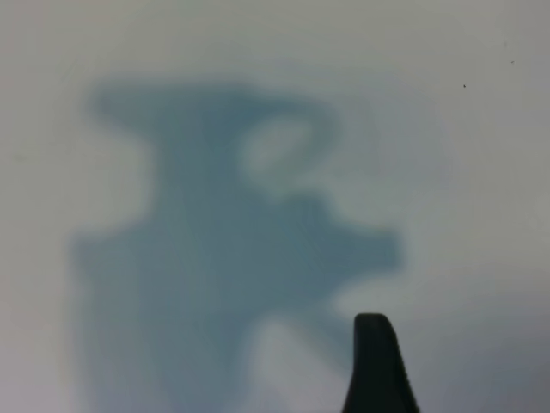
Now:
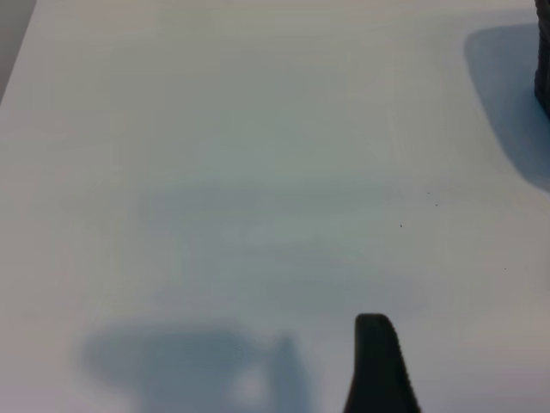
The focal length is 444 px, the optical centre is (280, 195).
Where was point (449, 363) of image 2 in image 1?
[475, 289]
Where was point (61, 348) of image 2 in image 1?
[60, 230]
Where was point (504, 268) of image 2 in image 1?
out of view
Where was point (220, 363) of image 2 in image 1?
[230, 264]
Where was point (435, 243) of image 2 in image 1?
[488, 153]
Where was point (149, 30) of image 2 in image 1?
out of view
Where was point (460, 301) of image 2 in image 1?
[501, 225]
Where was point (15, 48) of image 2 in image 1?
out of view
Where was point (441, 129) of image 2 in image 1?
[528, 0]
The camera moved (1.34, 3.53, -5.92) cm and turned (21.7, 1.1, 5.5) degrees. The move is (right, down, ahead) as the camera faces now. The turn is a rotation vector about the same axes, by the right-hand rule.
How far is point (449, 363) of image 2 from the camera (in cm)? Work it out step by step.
Same point in image 1: (475, 289)
Lens distortion: small
Corrected for the turn = (475, 289) rotated by (-21.7, -1.1, -5.5) degrees = (514, 464)
Disparity in y = 464 - 363 = 101 px
Pixels from centre = 464 - 195 = 269 px
Depth = (focal length · move down - pixels from centre · move ahead) / disparity = (444 · 3.53 - 269 · (-5.92)) / 101 = (1567.32 - (-1592.48)) / 101 = 3159.8 / 101 = 31.3 cm
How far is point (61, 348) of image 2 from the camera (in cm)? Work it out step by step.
Same point in image 1: (60, 230)
Lens distortion: small
Corrected for the turn = (60, 230) rotated by (-21.7, -1.1, -5.5) degrees = (35, 440)
Disparity in y = 440 - 348 = 92 px
Pixels from centre = 440 - 195 = 245 px
Depth = (focal length · move down - pixels from centre · move ahead) / disparity = (444 · 3.53 - 245 · (-5.92)) / 92 = (1567.32 - (-1450.4)) / 92 = 3017.72 / 92 = 32.8 cm
